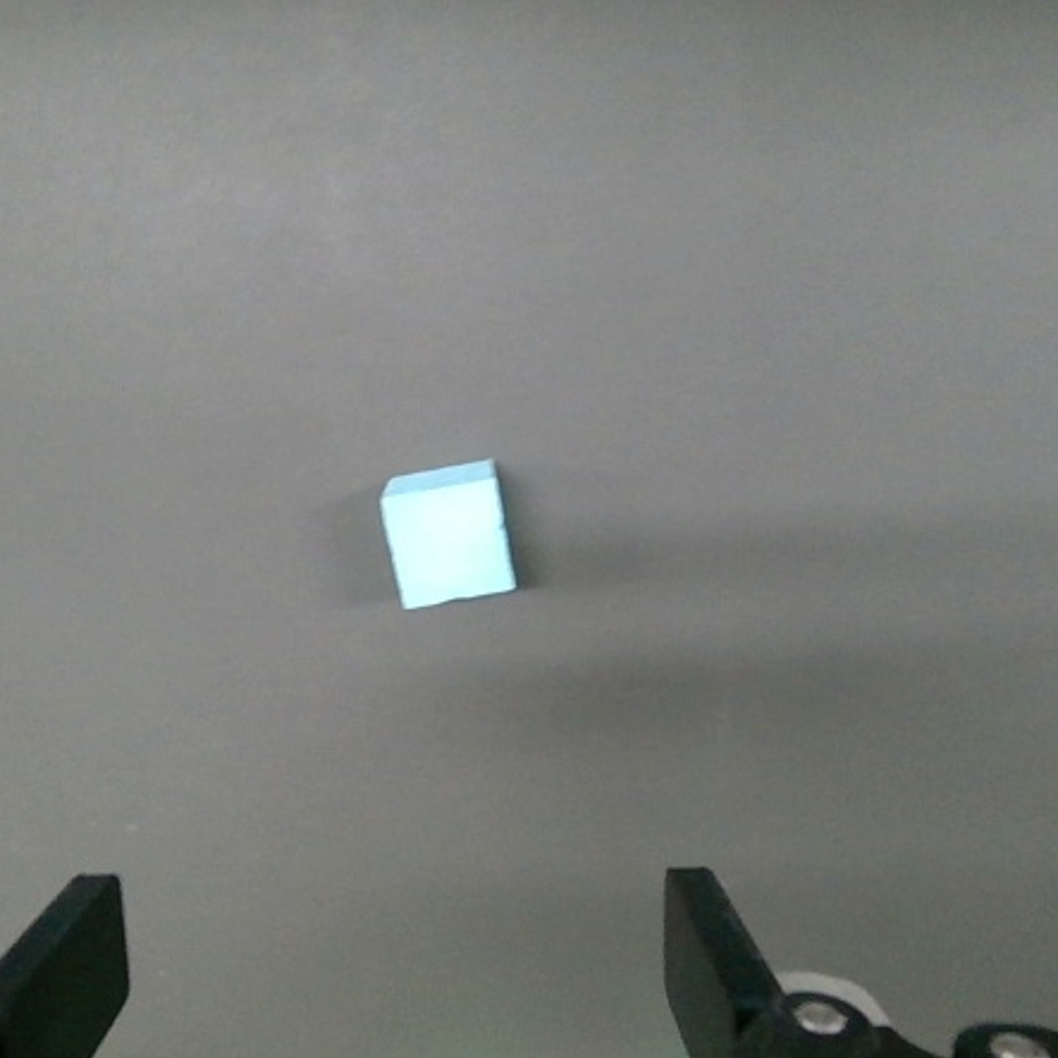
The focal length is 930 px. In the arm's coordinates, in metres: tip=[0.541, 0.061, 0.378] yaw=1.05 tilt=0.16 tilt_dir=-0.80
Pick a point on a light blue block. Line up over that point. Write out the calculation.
Light blue block: at (445, 533)
Going straight down, the gripper lands at: (464, 549)
Error right in the image ≈ -0.009 m
Error up in the image ≈ 0.008 m
Image right, in the arm's axes = (cos(yaw), sin(yaw)) = (cos(1.05), sin(1.05)) = (0.498, 0.867)
Image up, in the arm's axes = (-sin(yaw), cos(yaw)) = (-0.867, 0.498)
Move = error right × image right + error up × image up = -0.009 × (0.498, 0.867) + 0.008 × (-0.867, 0.498) = (-0.011, -0.004) m
New position = tip + move = (0.541, 0.061) + (-0.011, -0.004) = (0.530, 0.057) m
Length of the move = √((-0.011)² + (-0.004)²) = 0.012 m
Already lined up (within 0.02 m)? 0.012 < 0.02, so yes
